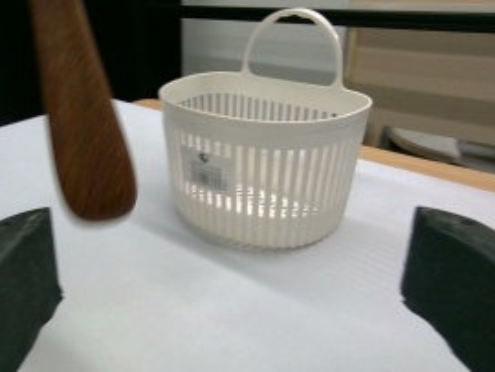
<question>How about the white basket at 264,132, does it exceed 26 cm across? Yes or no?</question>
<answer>No</answer>
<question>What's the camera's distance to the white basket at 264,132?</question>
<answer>The white basket at 264,132 sits about 9.8 in away.</answer>
